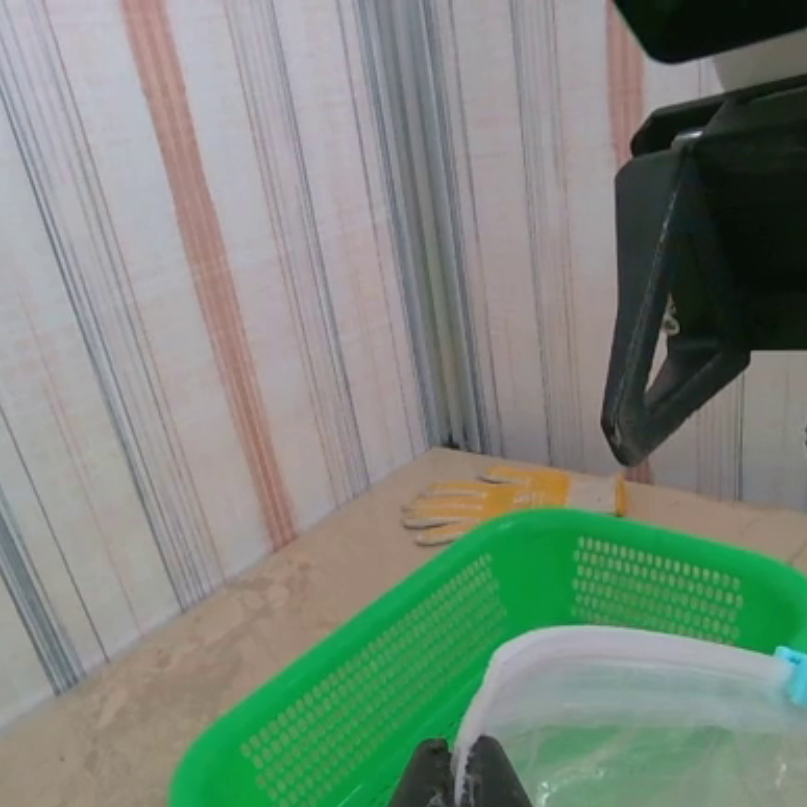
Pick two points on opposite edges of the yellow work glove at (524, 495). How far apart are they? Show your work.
Actual span ≈ 23.4 cm
Edge pixels: (404, 514), (622, 481)
Span in pixels = √((622 - 404)² + (514 - 481)²) = 220 px
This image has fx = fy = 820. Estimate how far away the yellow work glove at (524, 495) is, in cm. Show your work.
Distance from the camera = focal length × actual span / span in pixels = 820 × 23.4 / 220 = 87.2 cm
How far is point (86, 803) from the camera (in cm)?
56.8
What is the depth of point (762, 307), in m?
0.218
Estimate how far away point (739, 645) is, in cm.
56.6
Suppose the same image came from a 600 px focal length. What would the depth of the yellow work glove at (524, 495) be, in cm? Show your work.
Distance from the camera = focal length × actual span / span in pixels = 600 × 23.4 / 220 = 63.8 cm
